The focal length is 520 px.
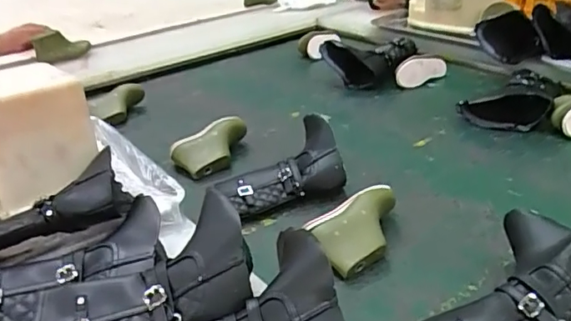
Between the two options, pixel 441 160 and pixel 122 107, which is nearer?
pixel 441 160

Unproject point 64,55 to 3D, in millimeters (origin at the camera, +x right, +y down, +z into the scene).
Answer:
(-520, -248, 1227)

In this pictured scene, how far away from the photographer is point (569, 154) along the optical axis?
909 mm

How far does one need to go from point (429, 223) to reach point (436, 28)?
2.697 ft

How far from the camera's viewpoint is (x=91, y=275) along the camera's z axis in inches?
20.95

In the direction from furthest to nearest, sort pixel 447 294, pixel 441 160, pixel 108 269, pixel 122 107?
pixel 122 107, pixel 441 160, pixel 447 294, pixel 108 269

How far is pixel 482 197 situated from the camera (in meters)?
0.79

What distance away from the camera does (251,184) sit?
792 millimetres

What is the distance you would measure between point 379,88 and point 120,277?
0.84 m

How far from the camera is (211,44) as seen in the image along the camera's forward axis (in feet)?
4.93

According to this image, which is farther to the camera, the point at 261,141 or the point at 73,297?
the point at 261,141

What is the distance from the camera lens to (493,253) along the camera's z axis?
676 millimetres

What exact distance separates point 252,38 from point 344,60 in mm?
510

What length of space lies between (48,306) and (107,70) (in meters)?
0.89

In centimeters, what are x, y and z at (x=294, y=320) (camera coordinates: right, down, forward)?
(0.7, 13.7, 44.4)

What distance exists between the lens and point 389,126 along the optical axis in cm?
101.7

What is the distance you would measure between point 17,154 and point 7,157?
0.01m

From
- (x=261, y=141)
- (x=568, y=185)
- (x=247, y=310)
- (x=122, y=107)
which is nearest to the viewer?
(x=247, y=310)

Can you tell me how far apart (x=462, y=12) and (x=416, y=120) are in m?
0.49

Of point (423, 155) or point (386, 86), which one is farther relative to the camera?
point (386, 86)

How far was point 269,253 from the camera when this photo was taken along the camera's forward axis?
2.383 feet

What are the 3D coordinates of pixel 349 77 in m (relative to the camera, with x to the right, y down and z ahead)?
(0.148, -0.192, 1.222)

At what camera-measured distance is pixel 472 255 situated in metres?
0.67
